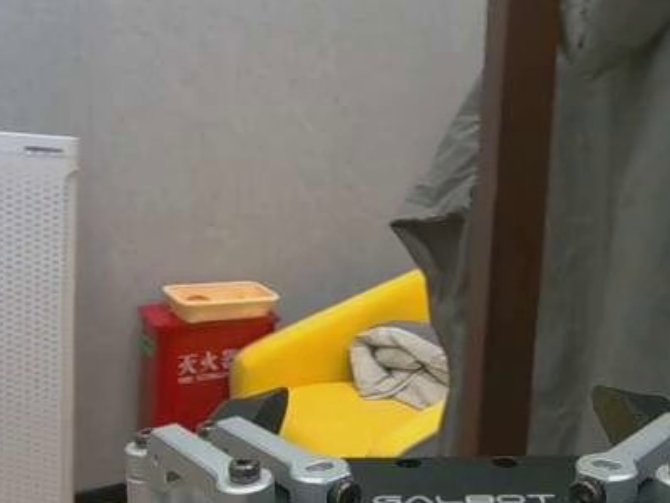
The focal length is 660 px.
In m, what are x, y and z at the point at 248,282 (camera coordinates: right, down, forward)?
(-0.259, 0.095, 2.069)

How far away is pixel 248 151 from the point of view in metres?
2.016

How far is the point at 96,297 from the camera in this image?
6.163 ft

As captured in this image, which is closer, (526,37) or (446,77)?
(526,37)

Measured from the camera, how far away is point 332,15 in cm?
207.1

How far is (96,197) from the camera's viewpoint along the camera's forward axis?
1.841 metres

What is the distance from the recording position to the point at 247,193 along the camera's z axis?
2.032 m

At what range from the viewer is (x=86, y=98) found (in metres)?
1.793

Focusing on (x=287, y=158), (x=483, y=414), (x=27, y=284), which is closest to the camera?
(x=483, y=414)

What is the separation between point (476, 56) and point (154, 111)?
1.132 metres

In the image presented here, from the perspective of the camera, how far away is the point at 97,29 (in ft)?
5.847

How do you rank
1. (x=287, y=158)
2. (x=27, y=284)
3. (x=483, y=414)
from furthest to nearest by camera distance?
(x=287, y=158)
(x=27, y=284)
(x=483, y=414)

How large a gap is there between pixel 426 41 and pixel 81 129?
44.86 inches

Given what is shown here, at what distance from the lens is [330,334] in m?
1.986

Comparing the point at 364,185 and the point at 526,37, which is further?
the point at 364,185

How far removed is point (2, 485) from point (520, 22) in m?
1.507

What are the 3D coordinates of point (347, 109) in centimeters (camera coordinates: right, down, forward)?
(4.4, -45.6, 213.9)

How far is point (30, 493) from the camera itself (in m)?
1.593

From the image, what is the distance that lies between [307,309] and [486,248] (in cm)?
155.2

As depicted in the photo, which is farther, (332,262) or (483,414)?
(332,262)

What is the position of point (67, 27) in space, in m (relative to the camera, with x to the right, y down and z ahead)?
(-0.673, -0.568, 1.749)

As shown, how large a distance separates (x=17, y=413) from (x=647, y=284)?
144.2 centimetres

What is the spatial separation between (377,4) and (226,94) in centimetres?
59.4
